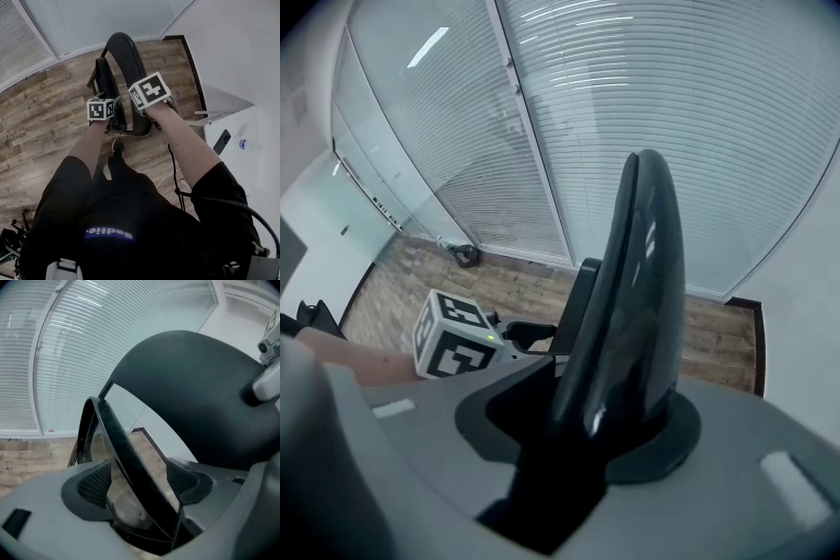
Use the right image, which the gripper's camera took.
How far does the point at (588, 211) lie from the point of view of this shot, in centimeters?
77.5cm
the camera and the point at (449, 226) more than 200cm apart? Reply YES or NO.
NO
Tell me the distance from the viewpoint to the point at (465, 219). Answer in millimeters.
1285mm
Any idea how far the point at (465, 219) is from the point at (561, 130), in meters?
1.133m
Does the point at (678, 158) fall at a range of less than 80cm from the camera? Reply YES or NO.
YES
